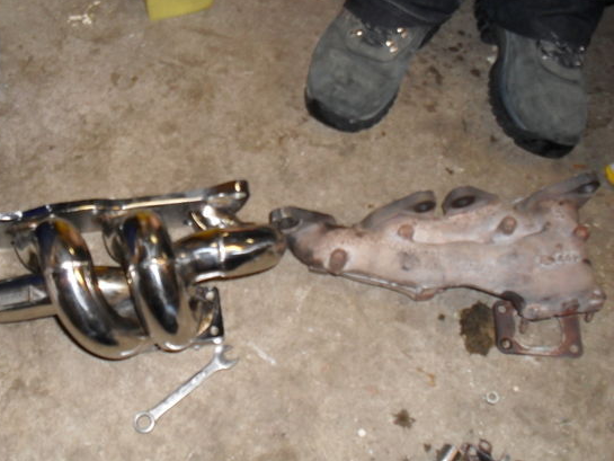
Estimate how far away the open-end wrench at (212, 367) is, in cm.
88.7
